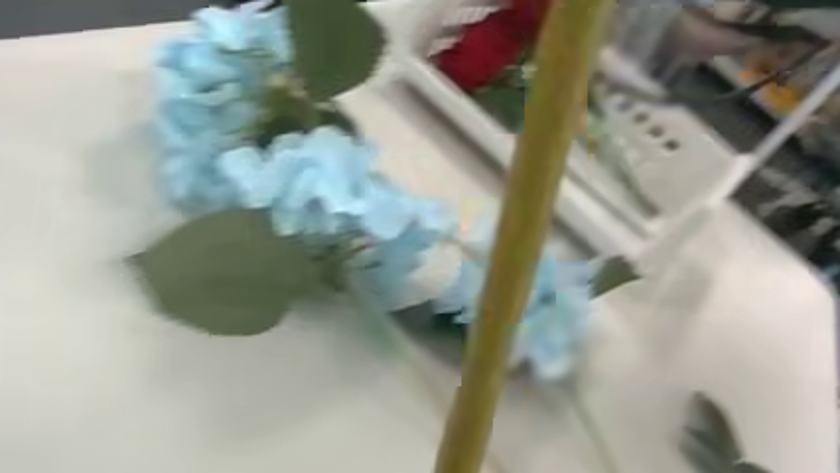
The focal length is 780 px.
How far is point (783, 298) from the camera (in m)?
0.988
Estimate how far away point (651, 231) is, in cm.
86.5
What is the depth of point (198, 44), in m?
0.496
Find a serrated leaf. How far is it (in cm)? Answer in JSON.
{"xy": [237, 270], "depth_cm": 44.4}
